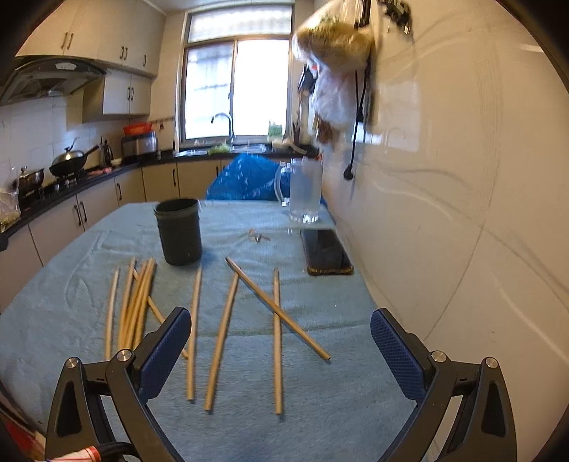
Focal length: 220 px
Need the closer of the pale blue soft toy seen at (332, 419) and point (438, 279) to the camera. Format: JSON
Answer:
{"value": null}
Find any cup and give the pixel. Format: JSON
Answer:
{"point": [179, 231]}
Do you see a jug anywhere? Format: JSON
Answer:
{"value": true}
